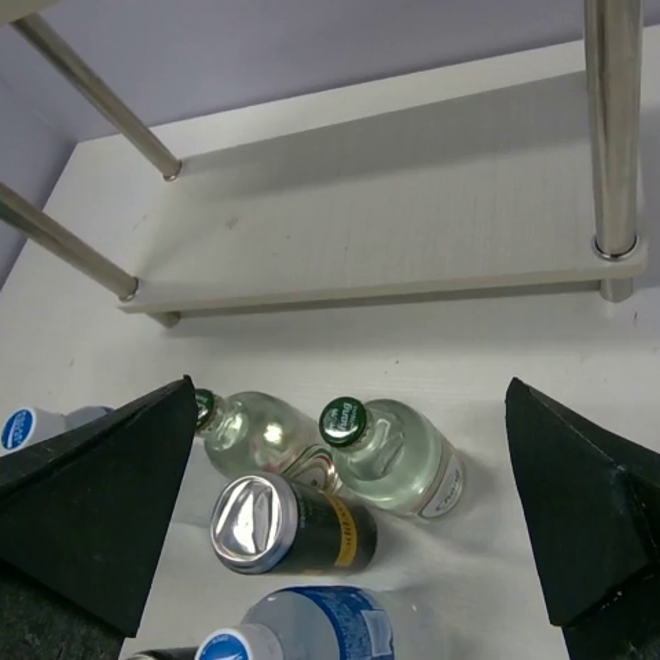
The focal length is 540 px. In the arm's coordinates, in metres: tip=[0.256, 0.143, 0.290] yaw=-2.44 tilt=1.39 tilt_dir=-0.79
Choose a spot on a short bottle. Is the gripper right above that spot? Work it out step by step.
Short bottle: at (391, 454)
Spot straight below the gripper: (525, 531)
Error right in the picture ≈ -0.046 m
Error up in the picture ≈ 0.026 m
Picture right, in the arm's axes = (cos(yaw), sin(yaw)) = (cos(-2.44), sin(-2.44)) = (-0.764, -0.645)
Picture up, in the arm's axes = (-sin(yaw), cos(yaw)) = (0.645, -0.764)
Move = error right × picture right + error up × picture up = -0.046 × (-0.764, -0.645) + 0.026 × (0.645, -0.764) = (0.052, 0.010) m
Target = tip + move = (0.256, 0.143) + (0.052, 0.010) = (0.308, 0.153) m
Distance to move = √(0.052² + 0.010²) = 0.053 m
Lined up (within 0.02 m)? 0.053 ≥ 0.02, so no
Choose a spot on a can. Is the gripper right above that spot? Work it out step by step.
Can: at (285, 524)
Spot straight below the gripper: (525, 531)
Error right in the picture ≈ -0.105 m
Error up in the picture ≈ -0.010 m
Picture right, in the arm's axes = (cos(yaw), sin(yaw)) = (cos(-2.44), sin(-2.44)) = (-0.764, -0.645)
Picture up, in the arm's axes = (-sin(yaw), cos(yaw)) = (0.645, -0.764)
Move = error right × picture right + error up × picture up = -0.105 × (-0.764, -0.645) + (-0.010) × (0.645, -0.764) = (0.074, 0.075) m
Target = tip + move = (0.256, 0.143) + (0.074, 0.075) = (0.330, 0.218) m
Distance to move = √(0.074² + 0.075²) = 0.105 m
Lined up (within 0.02 m)? 0.105 ≥ 0.02, so no
